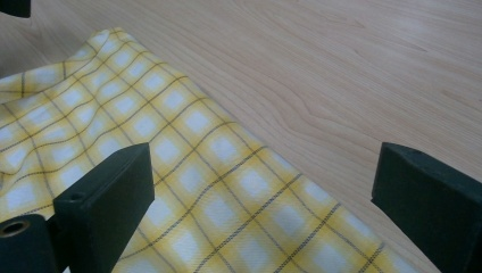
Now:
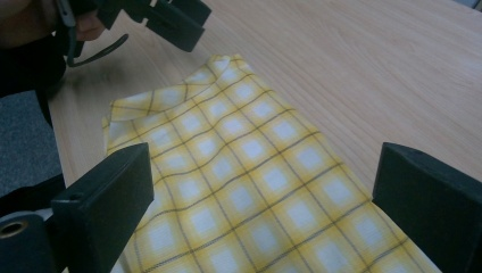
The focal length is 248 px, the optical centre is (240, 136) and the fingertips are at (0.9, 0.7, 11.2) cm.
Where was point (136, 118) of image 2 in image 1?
[8, 101]
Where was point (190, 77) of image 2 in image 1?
[72, 56]
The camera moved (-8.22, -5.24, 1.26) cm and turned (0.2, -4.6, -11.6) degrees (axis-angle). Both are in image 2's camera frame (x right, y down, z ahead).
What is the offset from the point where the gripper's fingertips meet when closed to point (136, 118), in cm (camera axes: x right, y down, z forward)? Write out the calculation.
Match in image 1: (8, 101)
Lens distortion: small
Without the rotation = (8, 101) rotated by (-0.2, 4.6, 11.6) degrees = (53, 63)
Parallax in x = 53 - 136 = -83 px
Pixels from centre = 53 - 240 = -187 px
Depth = (focal length * move right - pixels from centre * move ahead) / parallax = (248 * (-8.22) - (-187) * 1.26) / (-83) = (-2038.56 - (-235.62)) / (-83) = -1802.94 / (-83) = 21.7 cm
Right of the camera = (x - centre x) * depth / focal length = (136 - 240) * 21.7 / 248 = -9.1 cm
Down from the camera = (y - centre y) * depth / focal length = (118 - 136) * 21.7 / 248 = -1.6 cm
From the fingertips = (right, down, depth) - fingertips = (-9.1, -1.6, 21.7) - (0.9, 0.7, 11.2) = (-10.0, -2.3, 10.5) cm
Between the fingers? no
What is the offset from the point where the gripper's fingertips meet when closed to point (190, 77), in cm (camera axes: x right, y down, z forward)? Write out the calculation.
Match in image 1: (72, 56)
Lens distortion: small
Without the rotation = (72, 56) rotated by (-0.2, 4.6, 11.6) degrees = (118, 32)
Parallax in x = 118 - 190 = -72 px
Pixels from centre = 118 - 240 = -122 px
Depth = (focal length * move right - pixels from centre * move ahead) / parallax = (248 * (-8.22) - (-122) * 1.26) / (-72) = (-2038.56 - (-153.72)) / (-72) = -1884.84 / (-72) = 26.2 cm
Right of the camera = (x - centre x) * depth / focal length = (190 - 240) * 26.2 / 248 = -5.3 cm
Down from the camera = (y - centre y) * depth / focal length = (77 - 136) * 26.2 / 248 = -6.2 cm
From the fingertips = (right, down, depth) - fingertips = (-5.3, -6.2, 26.2) - (0.9, 0.7, 11.2) = (-6.2, -6.9, 15.0) cm
Between the fingers? no
